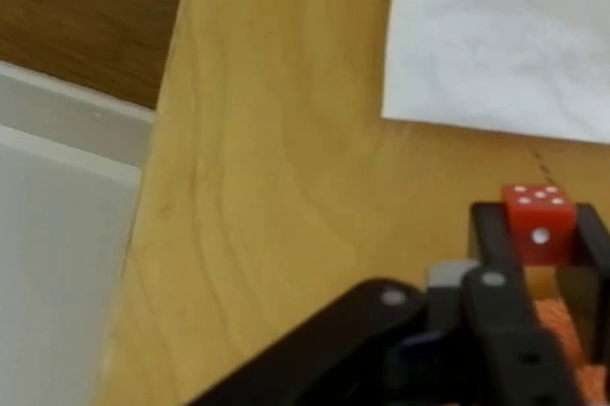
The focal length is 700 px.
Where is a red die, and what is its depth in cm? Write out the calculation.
Position in the image: (540, 210)
Edge pixels: (508, 225), (575, 225)
Size in the image = 575 - 508 = 67 px
Actual size ≈ 1.5 cm
Depth = focal length * actual size / size in the image = 700 * 1.5 / 67 = 15.7 cm
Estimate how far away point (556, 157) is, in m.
0.20
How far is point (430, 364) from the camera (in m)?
0.12
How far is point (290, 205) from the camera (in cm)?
20.0
